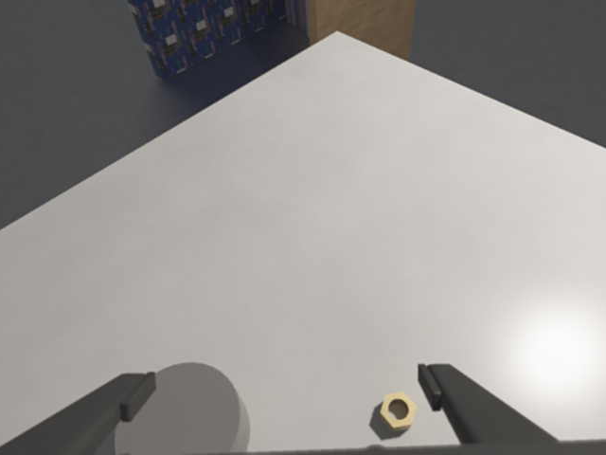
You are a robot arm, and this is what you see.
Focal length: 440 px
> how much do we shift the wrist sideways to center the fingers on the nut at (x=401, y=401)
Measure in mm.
It comes to 43 millimetres right.
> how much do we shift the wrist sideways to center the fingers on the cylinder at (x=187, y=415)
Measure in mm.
It comes to 40 millimetres left.
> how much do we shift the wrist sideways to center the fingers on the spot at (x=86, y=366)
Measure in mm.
It comes to 95 millimetres left.
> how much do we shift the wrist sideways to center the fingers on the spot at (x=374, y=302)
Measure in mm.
It comes to 36 millimetres right.
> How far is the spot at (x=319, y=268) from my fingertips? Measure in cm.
It's 10.3 centimetres.
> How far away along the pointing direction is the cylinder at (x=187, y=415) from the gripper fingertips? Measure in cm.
About 3.5 centimetres along the axis.
